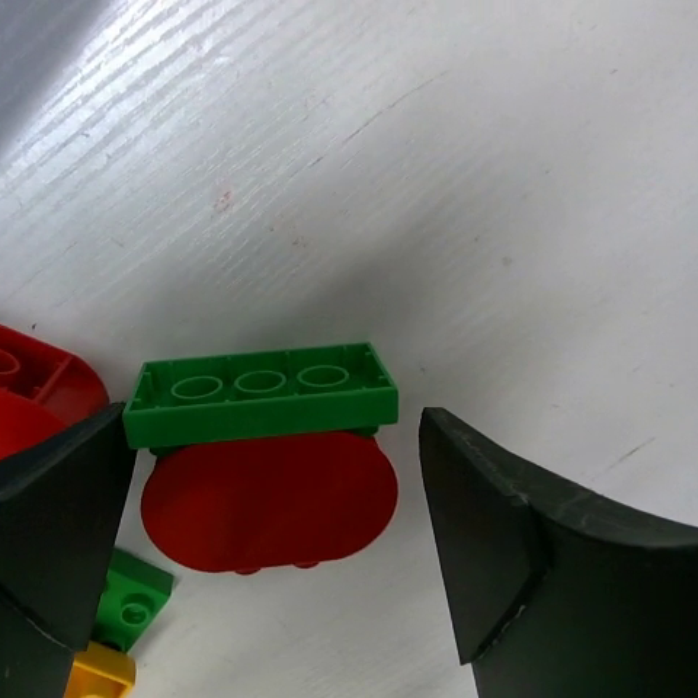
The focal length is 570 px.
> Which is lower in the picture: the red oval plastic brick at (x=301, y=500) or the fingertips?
the red oval plastic brick at (x=301, y=500)
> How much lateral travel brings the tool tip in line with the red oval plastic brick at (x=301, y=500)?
right by 0.3 inches
